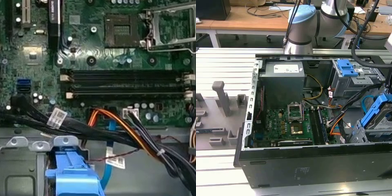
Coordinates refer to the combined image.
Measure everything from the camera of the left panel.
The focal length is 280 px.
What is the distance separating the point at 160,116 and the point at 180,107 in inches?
1.12

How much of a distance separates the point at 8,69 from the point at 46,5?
9.0 cm

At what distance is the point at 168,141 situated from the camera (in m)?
0.364

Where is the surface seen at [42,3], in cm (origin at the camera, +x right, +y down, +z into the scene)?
(-6.7, -11.3, 34.3)

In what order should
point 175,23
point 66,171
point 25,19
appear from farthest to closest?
point 175,23
point 25,19
point 66,171

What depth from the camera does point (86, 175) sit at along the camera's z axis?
0.118 m

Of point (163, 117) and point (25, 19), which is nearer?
point (25, 19)

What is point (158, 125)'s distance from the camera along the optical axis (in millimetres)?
359

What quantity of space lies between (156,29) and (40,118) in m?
0.185

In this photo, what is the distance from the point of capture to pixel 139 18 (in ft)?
1.215

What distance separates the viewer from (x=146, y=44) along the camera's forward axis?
1.200 feet

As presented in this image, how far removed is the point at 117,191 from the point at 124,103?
11.2 centimetres

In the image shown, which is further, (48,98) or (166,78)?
(166,78)

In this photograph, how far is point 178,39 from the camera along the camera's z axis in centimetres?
35.7

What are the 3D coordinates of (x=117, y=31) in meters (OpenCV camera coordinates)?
(0.022, -0.081, 0.362)

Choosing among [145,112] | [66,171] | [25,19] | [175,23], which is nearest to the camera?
[66,171]

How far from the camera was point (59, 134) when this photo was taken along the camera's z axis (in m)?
0.273

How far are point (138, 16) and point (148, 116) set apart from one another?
0.125m

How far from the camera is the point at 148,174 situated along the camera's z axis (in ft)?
1.203

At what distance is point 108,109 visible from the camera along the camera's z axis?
0.318m

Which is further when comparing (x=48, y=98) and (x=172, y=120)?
(x=172, y=120)

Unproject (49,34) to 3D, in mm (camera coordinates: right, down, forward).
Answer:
(-49, -63, 280)

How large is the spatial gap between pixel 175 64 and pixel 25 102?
0.196 m
